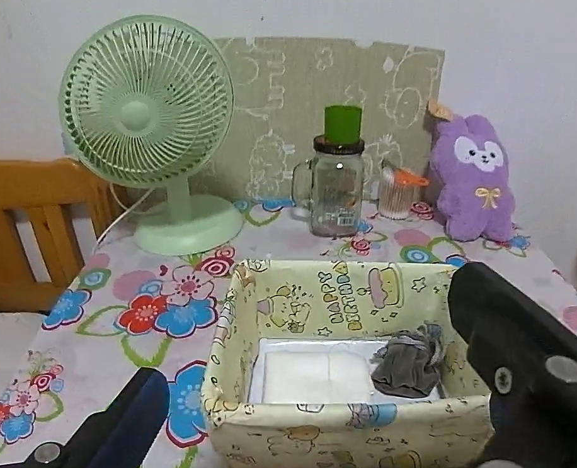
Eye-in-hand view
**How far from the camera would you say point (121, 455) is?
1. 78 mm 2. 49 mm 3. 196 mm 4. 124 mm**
1.

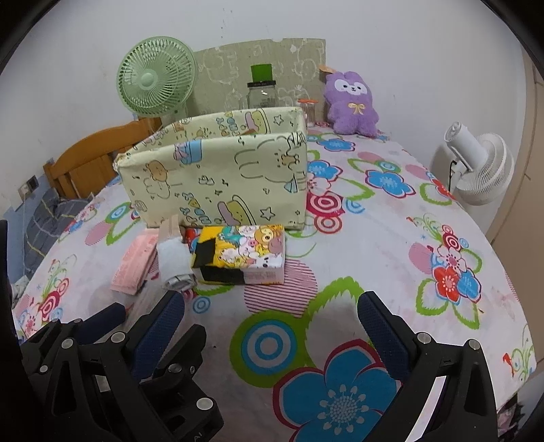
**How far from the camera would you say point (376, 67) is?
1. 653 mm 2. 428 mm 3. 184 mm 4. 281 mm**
2.

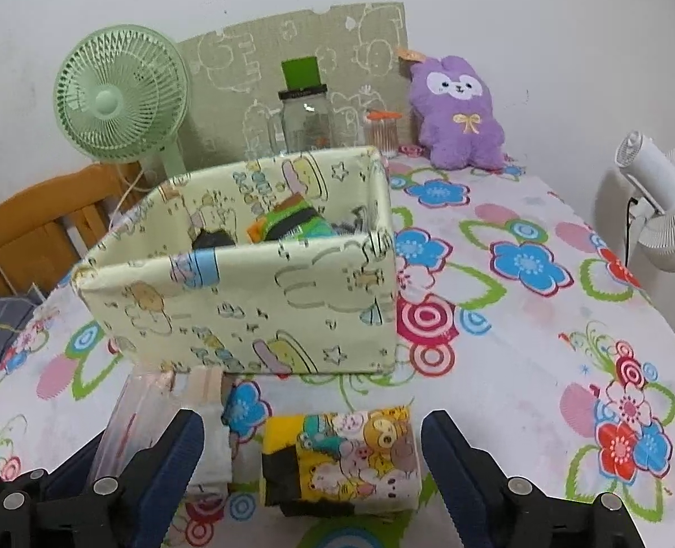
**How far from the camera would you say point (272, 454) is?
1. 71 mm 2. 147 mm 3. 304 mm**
2.

